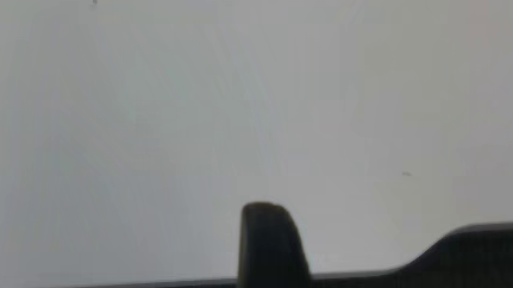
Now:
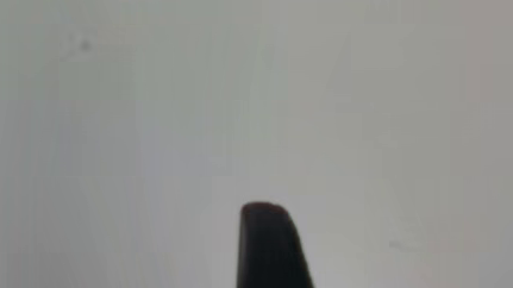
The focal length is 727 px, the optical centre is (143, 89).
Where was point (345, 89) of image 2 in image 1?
[351, 25]
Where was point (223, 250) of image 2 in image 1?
[226, 175]
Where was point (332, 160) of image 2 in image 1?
[337, 91]
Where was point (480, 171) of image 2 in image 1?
[486, 103]
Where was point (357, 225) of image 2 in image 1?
[362, 153]
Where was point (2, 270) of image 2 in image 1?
[5, 192]
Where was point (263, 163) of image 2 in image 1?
[268, 94]
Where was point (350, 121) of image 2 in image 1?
[355, 55]
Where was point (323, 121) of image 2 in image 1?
[328, 55]
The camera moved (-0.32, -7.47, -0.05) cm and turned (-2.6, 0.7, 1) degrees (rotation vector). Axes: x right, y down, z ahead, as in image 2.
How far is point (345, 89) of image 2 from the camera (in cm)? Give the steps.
Same point in image 1: (351, 25)
Lens distortion: small
Without the rotation = (351, 25) rotated by (2.6, -0.7, -1) degrees = (341, -12)
Parallax in y = -12 − 89 = -101 px
Pixels from centre = -12 − 89 = -101 px
Depth = (focal length × move down − pixels from centre × move ahead) / parallax = (727 × (-7.47) − (-101) × (-0.05)) / (-101) = (-5430.69 − 5.05) / (-101) = -5435.74 / (-101) = 53.8 cm
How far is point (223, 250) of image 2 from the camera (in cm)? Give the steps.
Same point in image 1: (226, 175)
Lens distortion: small
Without the rotation = (226, 175) rotated by (2.6, -0.7, -1) degrees = (218, 140)
Parallax in y = 140 − 250 = -110 px
Pixels from centre = 140 − 89 = 51 px
Depth = (focal length × move down − pixels from centre × move ahead) / parallax = (727 × (-7.47) − 51 × (-0.05)) / (-110) = (-5430.69 − (-2.55)) / (-110) = -5428.14 / (-110) = 49.3 cm
